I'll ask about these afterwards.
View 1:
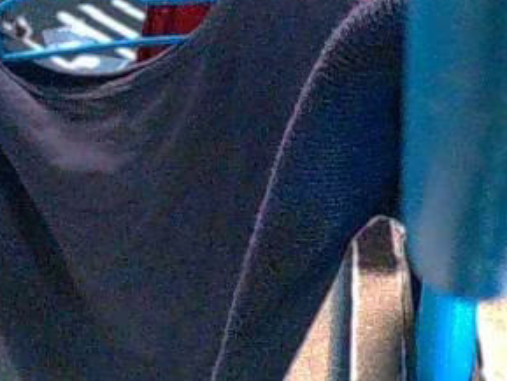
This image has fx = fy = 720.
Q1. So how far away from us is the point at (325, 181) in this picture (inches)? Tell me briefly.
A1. The camera is 4.3 inches from the point at (325, 181).

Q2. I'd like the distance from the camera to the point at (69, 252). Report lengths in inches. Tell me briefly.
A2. It's about 20.3 inches away.

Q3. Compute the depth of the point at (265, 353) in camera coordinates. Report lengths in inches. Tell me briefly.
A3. It's 4.9 inches away.

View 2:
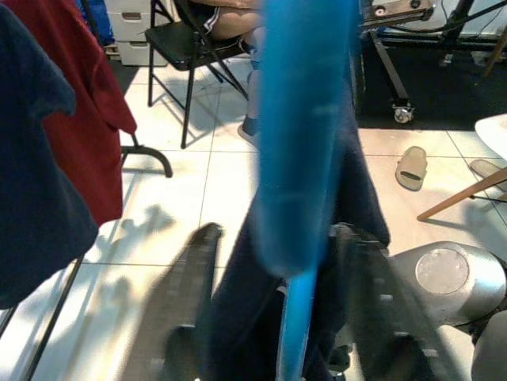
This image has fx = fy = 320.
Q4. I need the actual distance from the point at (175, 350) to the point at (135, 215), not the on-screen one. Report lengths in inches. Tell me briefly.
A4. Somewhere around 47.8 inches.

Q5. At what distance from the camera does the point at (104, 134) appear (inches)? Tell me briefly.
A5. Somewhere near 29.1 inches.

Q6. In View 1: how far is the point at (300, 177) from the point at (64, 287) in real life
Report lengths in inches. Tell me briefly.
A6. Around 18.0 inches, point to point.

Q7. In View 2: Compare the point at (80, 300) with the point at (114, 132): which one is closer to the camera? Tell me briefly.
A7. The point at (114, 132), I think.

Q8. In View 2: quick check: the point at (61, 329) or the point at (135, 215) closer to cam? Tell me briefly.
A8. The point at (61, 329) is closer.

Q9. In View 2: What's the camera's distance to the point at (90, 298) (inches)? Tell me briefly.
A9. The point at (90, 298) sits about 38.3 inches away.

